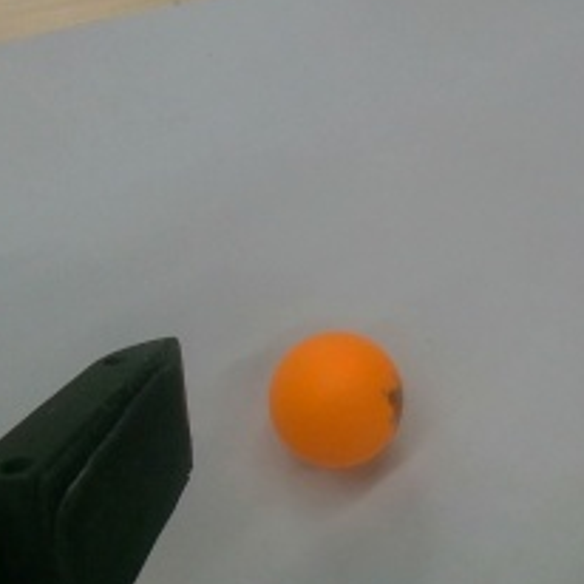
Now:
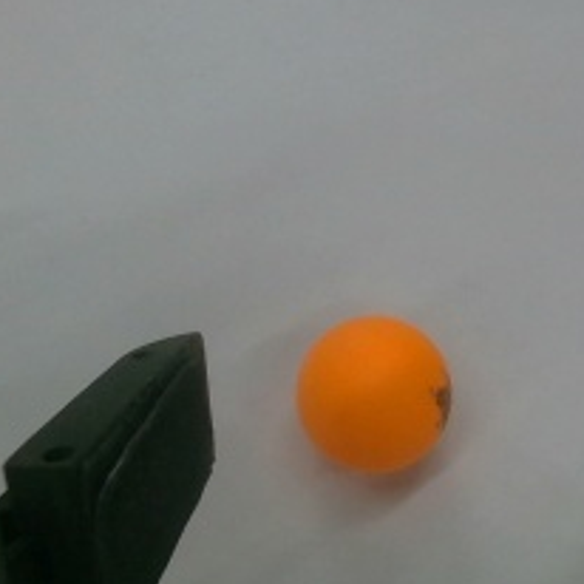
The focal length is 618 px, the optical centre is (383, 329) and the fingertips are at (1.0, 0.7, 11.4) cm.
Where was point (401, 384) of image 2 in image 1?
[359, 389]
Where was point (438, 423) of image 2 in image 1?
[391, 420]
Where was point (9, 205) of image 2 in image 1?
[1, 250]
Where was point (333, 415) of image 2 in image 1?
[301, 420]
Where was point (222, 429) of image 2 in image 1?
[201, 438]
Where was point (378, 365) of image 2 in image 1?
[339, 375]
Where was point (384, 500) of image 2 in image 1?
[350, 493]
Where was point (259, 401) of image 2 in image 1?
[235, 413]
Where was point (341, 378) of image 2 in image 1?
[308, 388]
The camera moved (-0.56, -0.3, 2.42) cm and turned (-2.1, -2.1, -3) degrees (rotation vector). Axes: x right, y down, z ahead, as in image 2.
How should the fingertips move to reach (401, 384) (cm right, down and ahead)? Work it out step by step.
In image 1: (359, 389)
Lens distortion: small
With the camera's turn undone = (359, 389) rotated by (2.1, 2.1, 3) degrees = (379, 365)
Disparity in x = 379 - 401 = -22 px
Pixels from centre = 379 - 383 = -4 px
Depth = (focal length * move right - pixels from centre * move ahead) / disparity = (618 * (-0.56) - (-4) * 2.42) / (-22) = (-346.08 - (-9.68)) / (-22) = -336.4 / (-22) = 15.3 cm
Right of the camera = (x - centre x) * depth / focal length = (401 - 383) * 15.3 / 618 = 0.4 cm
Down from the camera = (y - centre y) * depth / focal length = (384 - 329) * 15.3 / 618 = 1.4 cm
Offset = (right, down, depth) - fingertips = (0.4, 1.4, 15.3) - (1.0, 0.7, 11.4) = (-0.6, 0.7, 3.9) cm
Between the fingers? no
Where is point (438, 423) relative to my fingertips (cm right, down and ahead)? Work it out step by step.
In image 1: (391, 420)
Lens distortion: small
With the camera's turn undone = (391, 420) rotated by (2.1, 2.1, 3) degrees = (409, 398)
Disparity in x = 409 - 438 = -29 px
Pixels from centre = 409 - 383 = 26 px
Depth = (focal length * move right - pixels from centre * move ahead) / disparity = (618 * (-0.56) - 26 * 2.42) / (-29) = (-346.08 - 62.92) / (-29) = -409 / (-29) = 14.1 cm
Right of the camera = (x - centre x) * depth / focal length = (438 - 383) * 14.1 / 618 = 1.3 cm
Down from the camera = (y - centre y) * depth / focal length = (423 - 329) * 14.1 / 618 = 2.1 cm
Offset = (right, down, depth) - fingertips = (1.3, 2.1, 14.1) - (1.0, 0.7, 11.4) = (0.3, 1.4, 2.7) cm
Between the fingers? no
